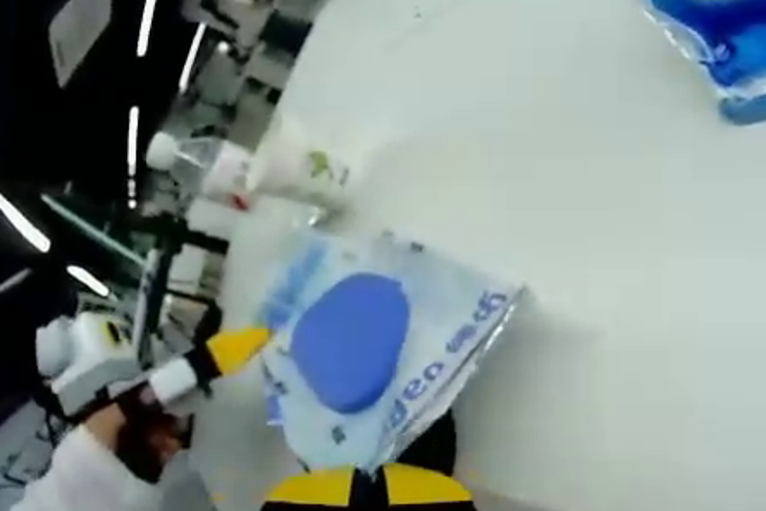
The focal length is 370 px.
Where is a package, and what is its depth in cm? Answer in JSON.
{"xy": [463, 307], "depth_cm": 14.5}
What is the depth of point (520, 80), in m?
0.167
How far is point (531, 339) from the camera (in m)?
0.136
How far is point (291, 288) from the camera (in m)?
0.280
